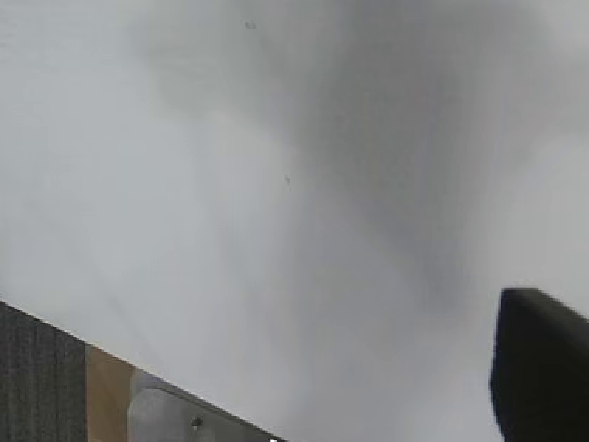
Question: Which is at less depth: point (99,324) or point (551,193)?
Answer: point (551,193)

Question: Please estimate how far point (61,385) lies from point (551,193). Give it in cm. Digits only.
Answer: 151.6

Question: How far apart, point to point, are point (99,324) and point (281,295)? Give it in cm. Digits only.
Answer: 12.0

